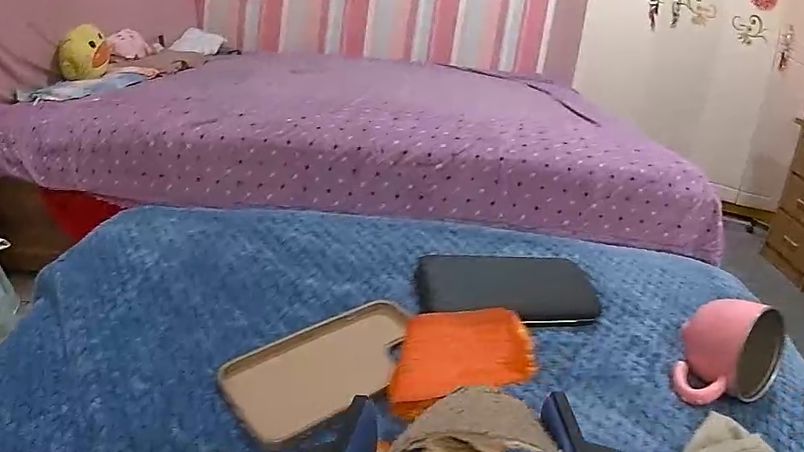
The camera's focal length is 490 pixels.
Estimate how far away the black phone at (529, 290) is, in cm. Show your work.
Actual size ≈ 15.8 cm
Edge pixels: (416, 288), (597, 292)
Size in the image = √((597 − 416)² + (292 − 288)²) = 181 px
Distance = focal length × actual size / size in the image = 490 × 15.8 / 181 = 42.8 cm
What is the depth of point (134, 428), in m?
0.231
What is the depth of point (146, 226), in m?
0.410
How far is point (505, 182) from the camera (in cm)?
100.5
